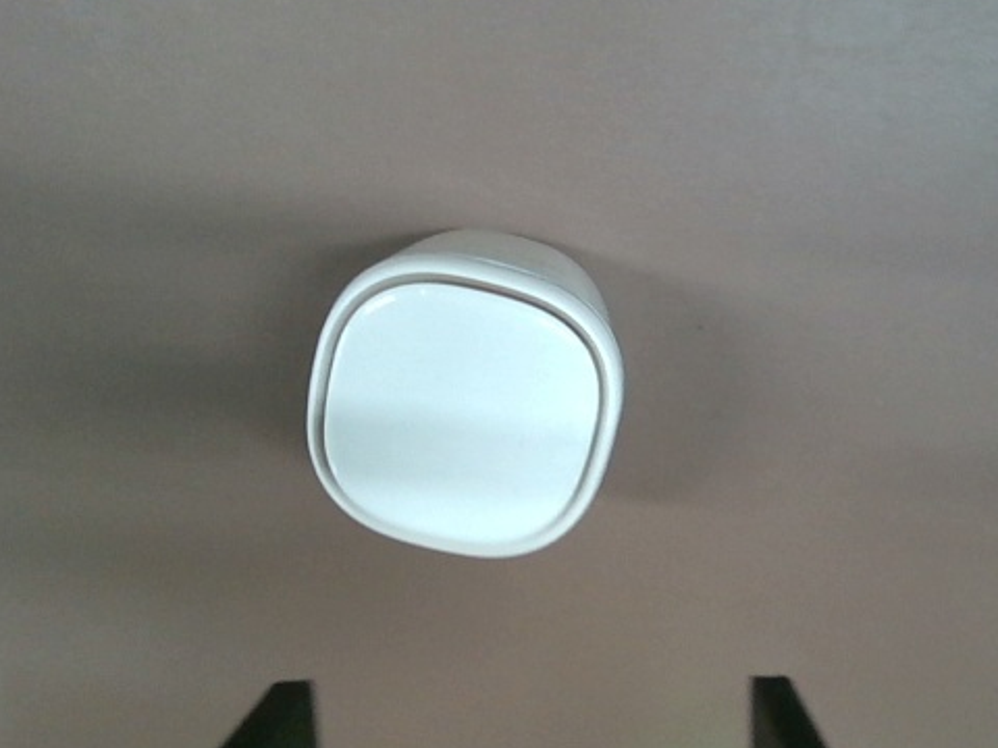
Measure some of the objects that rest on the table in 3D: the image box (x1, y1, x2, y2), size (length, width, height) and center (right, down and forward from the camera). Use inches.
white plastic container: [308, 231, 624, 557]; [4.9, 4.9, 5.5]; [-0.3, -0.1, 15.7] in

